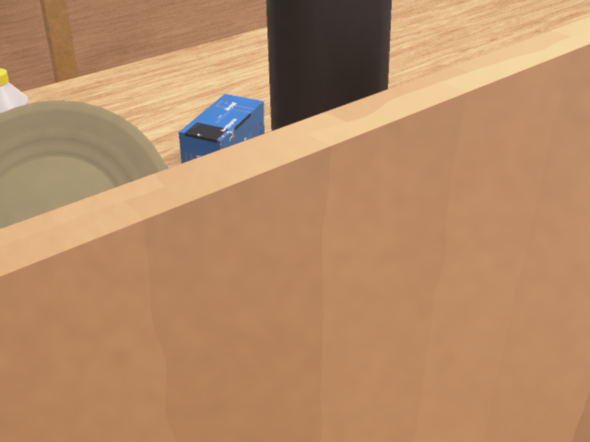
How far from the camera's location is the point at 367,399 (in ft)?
1.08

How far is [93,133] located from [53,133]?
0.126 feet

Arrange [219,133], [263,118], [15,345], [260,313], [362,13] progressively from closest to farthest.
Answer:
1. [15,345]
2. [260,313]
3. [362,13]
4. [219,133]
5. [263,118]

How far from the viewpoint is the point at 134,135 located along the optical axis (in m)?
0.68

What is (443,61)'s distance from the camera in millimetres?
1394

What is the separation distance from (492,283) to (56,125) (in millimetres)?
475

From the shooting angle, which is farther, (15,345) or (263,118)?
(263,118)

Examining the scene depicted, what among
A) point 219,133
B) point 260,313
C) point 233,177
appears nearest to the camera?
point 233,177

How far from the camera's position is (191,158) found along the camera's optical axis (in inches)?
39.57

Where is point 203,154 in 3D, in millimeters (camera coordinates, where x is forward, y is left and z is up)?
(992, 124, 91)

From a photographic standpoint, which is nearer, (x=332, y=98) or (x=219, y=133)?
(x=332, y=98)

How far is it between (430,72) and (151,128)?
1.735ft

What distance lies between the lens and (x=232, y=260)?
0.23 metres

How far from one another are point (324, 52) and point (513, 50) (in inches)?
3.18

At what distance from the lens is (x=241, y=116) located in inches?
40.44

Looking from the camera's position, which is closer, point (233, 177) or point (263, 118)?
point (233, 177)

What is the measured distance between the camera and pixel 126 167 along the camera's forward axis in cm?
67.4

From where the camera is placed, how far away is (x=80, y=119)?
2.250 feet

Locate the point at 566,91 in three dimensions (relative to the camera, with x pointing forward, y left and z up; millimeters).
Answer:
(320, -119, 57)

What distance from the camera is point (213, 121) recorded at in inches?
39.95

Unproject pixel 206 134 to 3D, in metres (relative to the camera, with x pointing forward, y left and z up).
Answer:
(0.981, 0.119, 0.115)

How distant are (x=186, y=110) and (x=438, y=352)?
92.3cm

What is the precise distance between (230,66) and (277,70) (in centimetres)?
105.1
